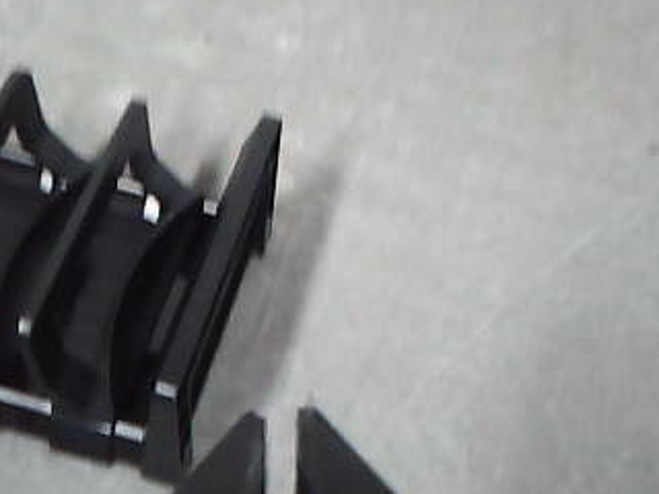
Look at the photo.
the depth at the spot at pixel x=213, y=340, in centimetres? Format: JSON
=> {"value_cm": 35.1}
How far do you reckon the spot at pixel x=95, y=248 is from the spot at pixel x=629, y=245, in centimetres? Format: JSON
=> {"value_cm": 23.7}
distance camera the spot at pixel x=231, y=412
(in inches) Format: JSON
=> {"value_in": 14.3}
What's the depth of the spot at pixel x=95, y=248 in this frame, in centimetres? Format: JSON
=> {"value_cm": 38.1}
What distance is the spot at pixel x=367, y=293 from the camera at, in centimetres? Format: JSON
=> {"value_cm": 40.0}
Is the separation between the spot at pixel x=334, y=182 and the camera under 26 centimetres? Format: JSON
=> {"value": false}
